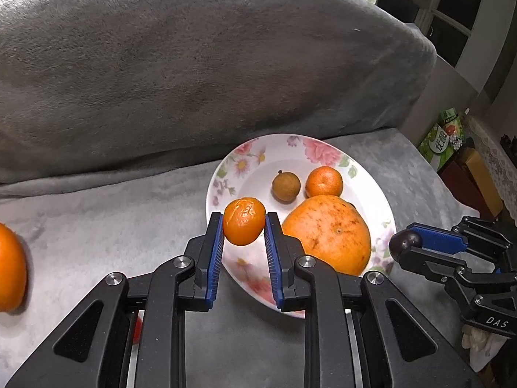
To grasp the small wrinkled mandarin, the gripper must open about 2.2cm.
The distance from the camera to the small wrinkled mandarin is 11.2cm.
